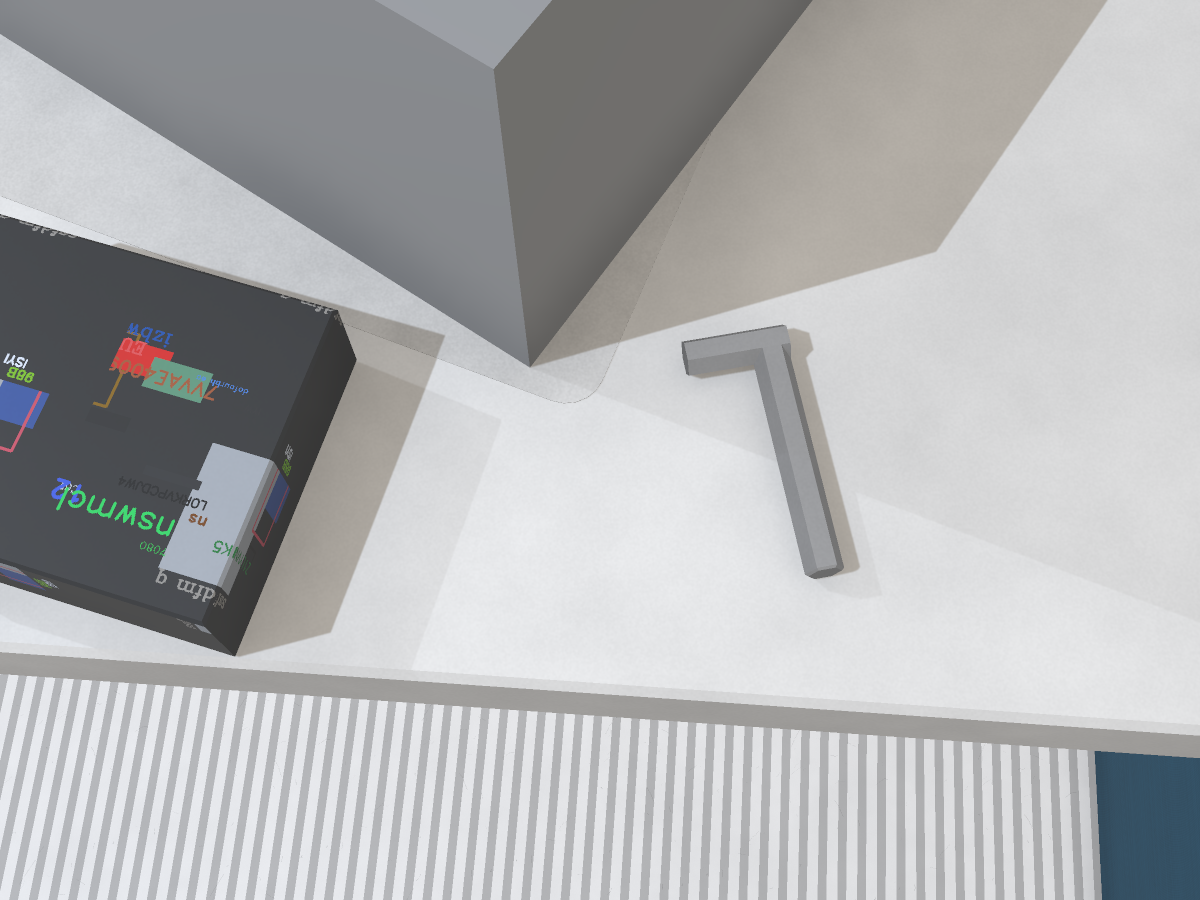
[request] For the log: distance between the hex key at <783, 432> and pixel <921, 65>?
1: 4.6 inches
2: 3.2 inches
[reply] 1
[request] For the log: distance between pixel <760, 55> and pixel <975, 311>?
1: 1.8 inches
2: 3.4 inches
[reply] 2
[request] For the log: distance between pixel <751, 746> and pixel <611, 379>?
1: 76.8 inches
2: 156.9 inches
3: 37.6 inches
4: 18.4 inches
[reply] 3
[request] For the log: distance between pixel <574, 234> and pixel <946, 91>?
1: 0.6 inches
2: 2.4 inches
3: 1.2 inches
4: 4.7 inches
[reply] 4
